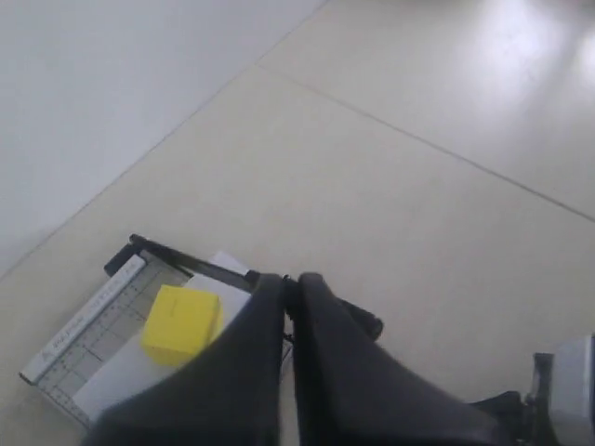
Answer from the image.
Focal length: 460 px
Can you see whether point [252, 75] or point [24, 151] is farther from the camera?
I'd go with point [252, 75].
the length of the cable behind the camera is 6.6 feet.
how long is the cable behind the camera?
the cable is 6.6 feet long.
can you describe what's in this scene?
a yellow block sits on a white surface inside a shallow tray-like holder with dark and pale edges. the holder rests on a plain, light floor or tabletop with a thin line running across it. dark, blurry shapes that look like parts of the gripper cover the bottom of the view.
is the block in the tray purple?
no, it's yellow
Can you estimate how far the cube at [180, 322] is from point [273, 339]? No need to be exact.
Best guess: 16 inches.
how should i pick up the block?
grip it gently by two opposite sides
